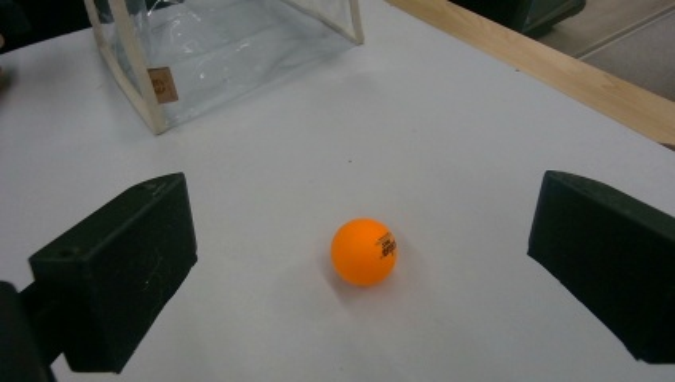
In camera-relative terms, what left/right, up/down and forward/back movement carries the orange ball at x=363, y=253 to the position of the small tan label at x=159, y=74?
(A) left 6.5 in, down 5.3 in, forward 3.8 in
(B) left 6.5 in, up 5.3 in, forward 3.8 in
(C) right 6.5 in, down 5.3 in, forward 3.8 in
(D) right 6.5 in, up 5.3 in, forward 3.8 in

B

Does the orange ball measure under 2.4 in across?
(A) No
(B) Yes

B

